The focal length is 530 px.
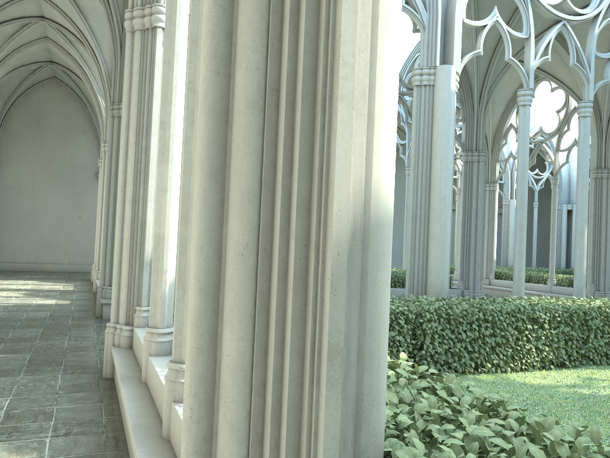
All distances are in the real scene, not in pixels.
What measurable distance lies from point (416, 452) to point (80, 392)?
441 centimetres

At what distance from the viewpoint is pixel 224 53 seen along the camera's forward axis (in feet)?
5.17

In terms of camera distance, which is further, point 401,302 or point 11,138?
point 11,138

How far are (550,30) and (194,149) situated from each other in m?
7.32

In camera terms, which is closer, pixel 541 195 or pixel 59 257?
pixel 59 257

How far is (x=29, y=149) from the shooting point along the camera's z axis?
68.5 ft

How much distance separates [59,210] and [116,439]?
19353mm

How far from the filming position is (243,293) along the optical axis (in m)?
1.49

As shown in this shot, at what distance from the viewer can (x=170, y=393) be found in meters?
3.13

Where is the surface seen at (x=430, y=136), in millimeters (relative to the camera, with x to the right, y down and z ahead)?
(1727, -1276, 7276)

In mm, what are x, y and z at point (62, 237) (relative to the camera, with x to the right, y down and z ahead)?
(-9791, 348, 21308)

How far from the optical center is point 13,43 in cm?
1606

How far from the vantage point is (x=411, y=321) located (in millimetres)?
6011

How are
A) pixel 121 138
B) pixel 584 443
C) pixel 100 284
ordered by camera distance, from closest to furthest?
1. pixel 584 443
2. pixel 121 138
3. pixel 100 284

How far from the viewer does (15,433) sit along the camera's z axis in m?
4.04

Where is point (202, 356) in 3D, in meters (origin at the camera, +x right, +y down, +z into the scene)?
(-0.30, 0.37, 1.54)

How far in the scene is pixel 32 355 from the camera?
662cm

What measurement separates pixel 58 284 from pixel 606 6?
1544 cm

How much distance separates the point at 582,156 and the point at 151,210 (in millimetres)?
6869

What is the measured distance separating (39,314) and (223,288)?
32.0 feet

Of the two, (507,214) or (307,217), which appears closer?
(307,217)

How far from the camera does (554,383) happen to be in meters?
6.09

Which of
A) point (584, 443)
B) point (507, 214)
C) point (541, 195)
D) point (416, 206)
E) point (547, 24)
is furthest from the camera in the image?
point (541, 195)
